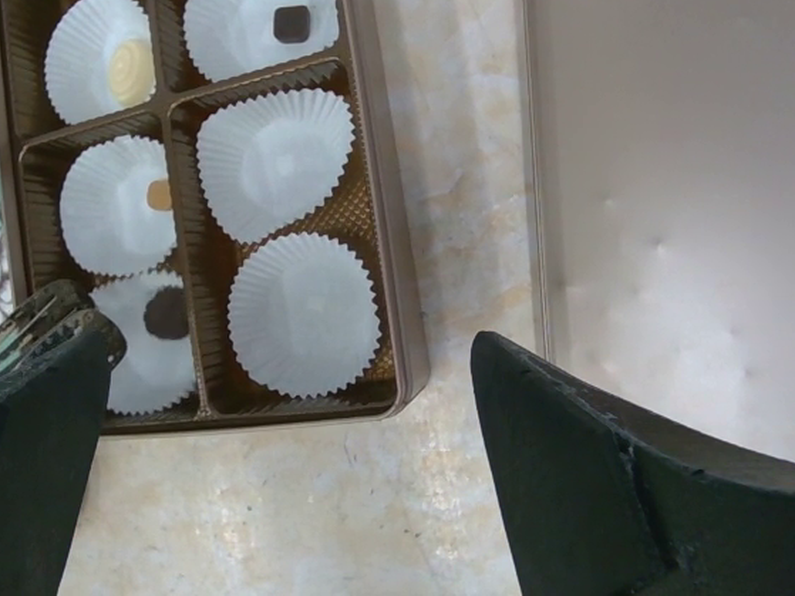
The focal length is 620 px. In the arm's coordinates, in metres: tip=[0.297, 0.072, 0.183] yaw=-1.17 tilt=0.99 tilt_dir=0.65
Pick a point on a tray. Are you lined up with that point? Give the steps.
Tray: at (391, 390)
Going straight down, the gripper lands at: (395, 328)
Offset right in the image ~ -0.004 m
Offset up in the image ~ -0.027 m
Image right, in the arm's axes = (cos(yaw), sin(yaw)) = (cos(-1.17), sin(-1.17)) = (0.390, -0.921)
Image up, in the arm's axes = (-sin(yaw), cos(yaw)) = (0.921, 0.390)
Move = offset right * image right + offset up * image up = -0.004 * (0.390, -0.921) + (-0.027) * (0.921, 0.390) = (-0.026, -0.007) m
Target = tip + move = (0.297, 0.072) + (-0.026, -0.007) = (0.271, 0.065) m
Length of the move = sqrt((-0.026)**2 + (-0.007)**2) = 0.027 m
Lined up (within 0.02 m)? 0.027 >= 0.02, so no
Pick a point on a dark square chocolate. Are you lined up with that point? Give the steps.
Dark square chocolate: at (290, 19)
Going straight down, the gripper lands at: (395, 328)
Offset right in the image ~ -0.061 m
Offset up in the image ~ 0.158 m
Image right, in the arm's axes = (cos(yaw), sin(yaw)) = (cos(-1.17), sin(-1.17)) = (0.390, -0.921)
Image up, in the arm's axes = (-sin(yaw), cos(yaw)) = (0.921, 0.390)
Move = offset right * image right + offset up * image up = -0.061 * (0.390, -0.921) + 0.158 * (0.921, 0.390) = (0.122, 0.118) m
Target = tip + move = (0.297, 0.072) + (0.122, 0.118) = (0.419, 0.190) m
Length of the move = sqrt(0.122**2 + 0.118**2) = 0.170 m
Lined up (within 0.02 m)? 0.170 >= 0.02, so no
